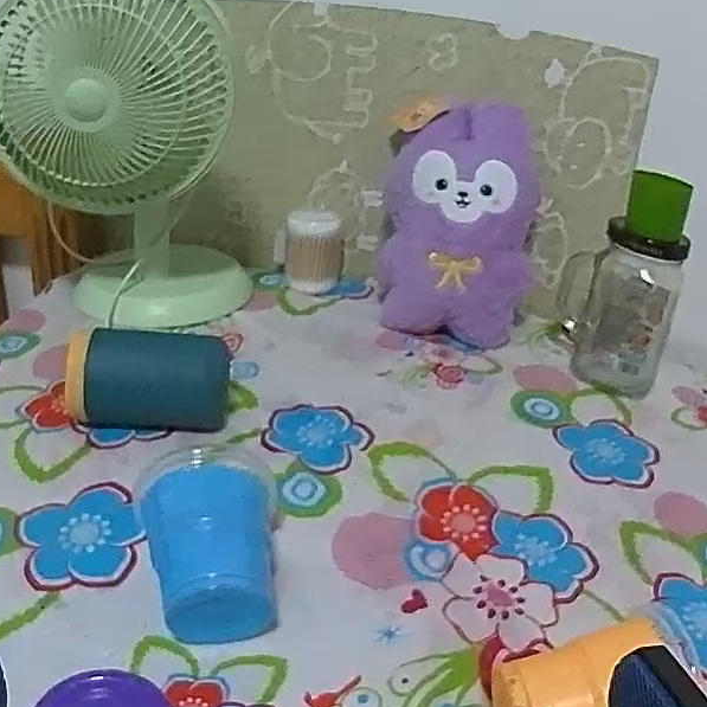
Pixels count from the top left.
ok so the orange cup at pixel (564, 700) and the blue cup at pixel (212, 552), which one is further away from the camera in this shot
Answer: The blue cup
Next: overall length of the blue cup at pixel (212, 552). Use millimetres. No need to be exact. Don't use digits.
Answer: Ninety-one millimetres
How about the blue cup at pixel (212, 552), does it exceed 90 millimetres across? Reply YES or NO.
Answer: NO
